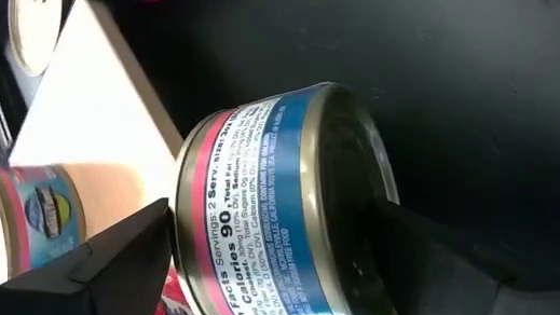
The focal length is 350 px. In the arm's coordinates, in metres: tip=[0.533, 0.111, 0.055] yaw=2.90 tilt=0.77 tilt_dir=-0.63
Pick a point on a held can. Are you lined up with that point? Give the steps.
Held can: at (284, 216)
Spot straight below the gripper: (275, 214)
Offset right in the image ~ 0.019 m
Offset up in the image ~ 0.007 m
Image right, in the arm's axes = (cos(yaw), sin(yaw)) = (cos(2.90), sin(2.90)) = (-0.971, 0.239)
Image up, in the arm's axes = (-sin(yaw), cos(yaw)) = (-0.239, -0.971)
Move = offset right * image right + offset up * image up = 0.019 * (-0.971, 0.239) + 0.007 * (-0.239, -0.971) = (-0.020, -0.002) m
Target = tip + move = (0.533, 0.111) + (-0.020, -0.002) = (0.513, 0.109) m
Length of the move = sqrt((-0.020)**2 + (-0.002)**2) = 0.02010 m
Lined up (within 0.02 m)? 0.02010 >= 0.02, so no
